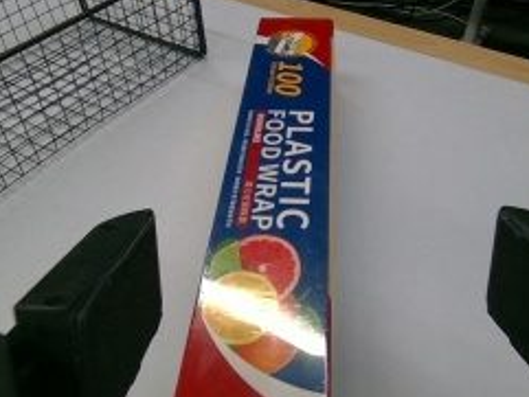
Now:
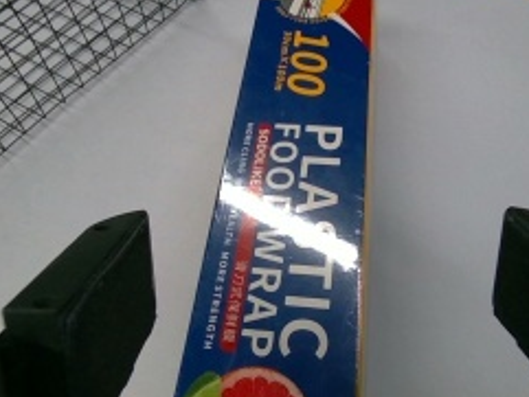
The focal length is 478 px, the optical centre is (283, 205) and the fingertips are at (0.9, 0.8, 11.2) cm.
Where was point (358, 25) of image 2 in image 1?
[322, 58]
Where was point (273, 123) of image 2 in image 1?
[266, 109]
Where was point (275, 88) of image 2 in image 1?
[267, 92]
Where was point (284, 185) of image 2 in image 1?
[275, 142]
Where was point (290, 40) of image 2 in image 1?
[276, 66]
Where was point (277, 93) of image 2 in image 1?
[269, 94]
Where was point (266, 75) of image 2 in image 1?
[261, 85]
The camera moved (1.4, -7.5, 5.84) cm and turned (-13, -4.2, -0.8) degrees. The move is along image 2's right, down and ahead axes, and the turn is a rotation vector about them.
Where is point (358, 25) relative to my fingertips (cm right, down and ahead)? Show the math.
In image 1: (322, 58)
Lens distortion: small
With the camera's turn undone = (322, 58) rotated by (13, 4.2, 0.8) degrees = (367, -73)
Parallax in y = -73 - 25 = -98 px
Pixels from centre = -73 - 205 = -278 px
Depth = (focal length * move down - pixels from centre * move ahead) / parallax = (478 * (-7.5) - (-278) * 5.84) / (-98) = (-3585 - (-1623.52)) / (-98) = -1961.48 / (-98) = 20.0 cm
Right of the camera = (x - centre x) * depth / focal length = (358 - 283) * 20.0 / 478 = 3.1 cm
Down from the camera = (y - centre y) * depth / focal length = (25 - 205) * 20.0 / 478 = -7.5 cm
From the fingertips = (right, down, depth) - fingertips = (3.1, -7.5, 20.0) - (0.9, 0.8, 11.2) = (2.2, -8.3, 8.8) cm
Would closing now pinch that exact spot? no
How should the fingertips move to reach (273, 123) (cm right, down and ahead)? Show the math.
In image 1: (266, 109)
Lens distortion: small
With the camera's turn undone = (266, 109) rotated by (13, 4.2, 0.8) degrees = (303, -11)
Parallax in y = -11 - 123 = -134 px
Pixels from centre = -11 - 205 = -216 px
Depth = (focal length * move down - pixels from centre * move ahead) / parallax = (478 * (-7.5) - (-216) * 5.84) / (-134) = (-3585 - (-1261.44)) / (-134) = -2323.56 / (-134) = 17.3 cm
Right of the camera = (x - centre x) * depth / focal length = (273 - 283) * 17.3 / 478 = -0.4 cm
Down from the camera = (y - centre y) * depth / focal length = (123 - 205) * 17.3 / 478 = -3.0 cm
From the fingertips = (right, down, depth) - fingertips = (-0.4, -3.0, 17.3) - (0.9, 0.8, 11.2) = (-1.3, -3.8, 6.1) cm
Would closing now pinch that exact spot? no
